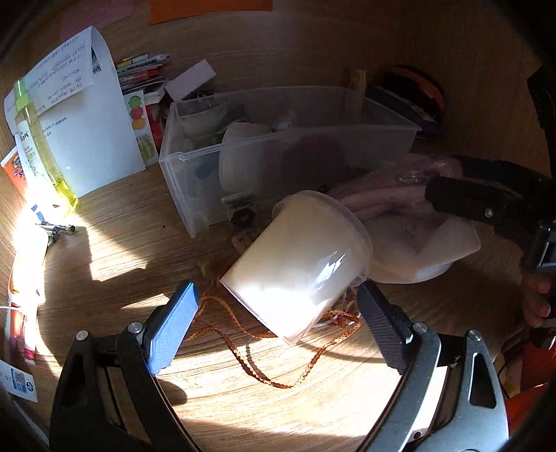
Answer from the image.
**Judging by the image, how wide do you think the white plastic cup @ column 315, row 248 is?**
2.6 inches

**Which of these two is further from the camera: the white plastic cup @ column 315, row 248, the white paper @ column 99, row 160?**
the white paper

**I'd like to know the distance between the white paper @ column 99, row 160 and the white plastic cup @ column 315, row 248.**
11.6 inches

